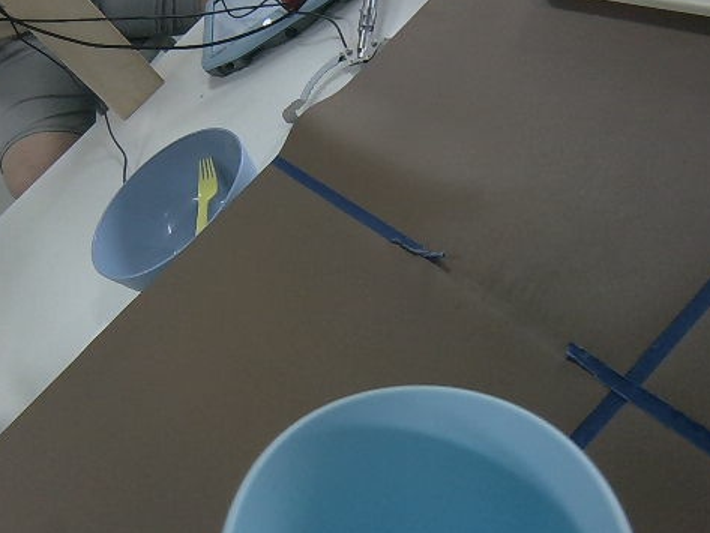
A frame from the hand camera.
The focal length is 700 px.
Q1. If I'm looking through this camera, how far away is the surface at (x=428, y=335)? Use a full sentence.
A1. The distance from the camera to the surface at (x=428, y=335) is 16.9 in.

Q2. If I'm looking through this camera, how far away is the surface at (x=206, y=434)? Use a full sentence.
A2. The distance from the camera to the surface at (x=206, y=434) is 18.9 in.

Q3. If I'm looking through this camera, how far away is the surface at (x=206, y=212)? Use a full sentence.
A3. The distance from the camera to the surface at (x=206, y=212) is 30.1 in.

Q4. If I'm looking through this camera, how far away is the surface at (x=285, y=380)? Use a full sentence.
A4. The distance from the camera to the surface at (x=285, y=380) is 18.5 in.

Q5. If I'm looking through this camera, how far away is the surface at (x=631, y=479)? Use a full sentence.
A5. The distance from the camera to the surface at (x=631, y=479) is 12.5 in.

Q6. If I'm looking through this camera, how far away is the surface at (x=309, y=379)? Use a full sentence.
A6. The distance from the camera to the surface at (x=309, y=379) is 18.1 in.

